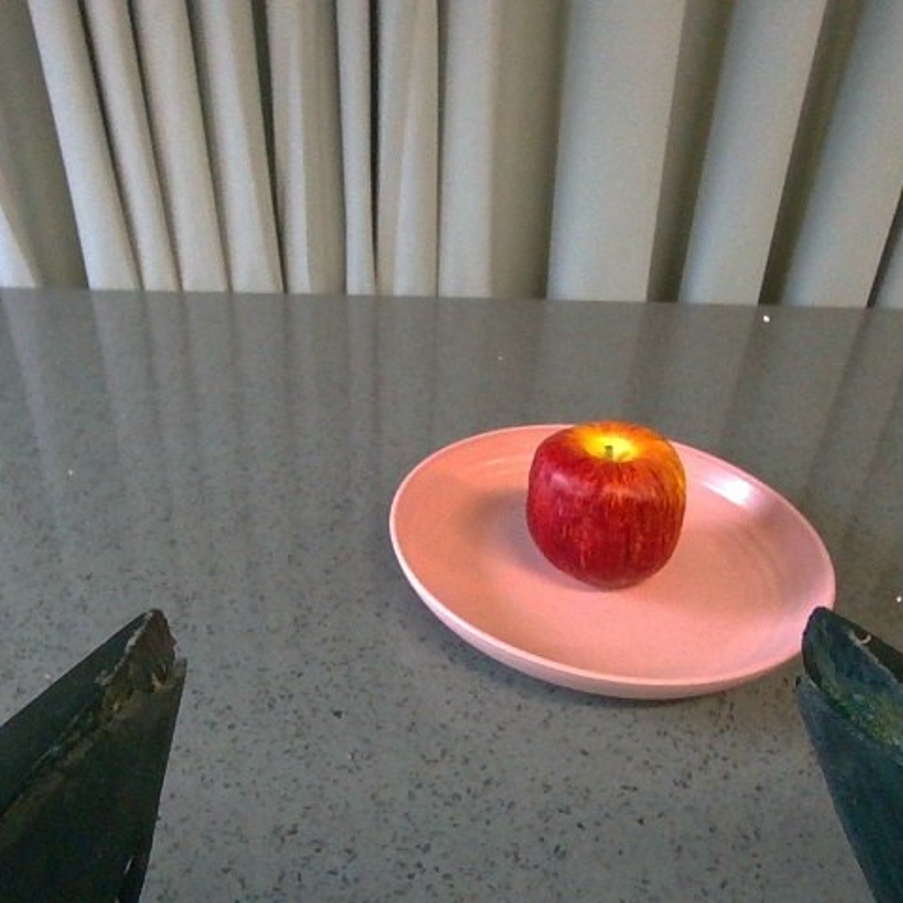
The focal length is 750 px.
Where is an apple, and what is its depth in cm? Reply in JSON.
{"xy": [606, 505], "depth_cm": 30.2}
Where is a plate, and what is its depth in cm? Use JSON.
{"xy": [465, 550], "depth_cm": 36.1}
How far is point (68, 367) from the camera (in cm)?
56.1
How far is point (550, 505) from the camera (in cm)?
31.9
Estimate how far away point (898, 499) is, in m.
0.42
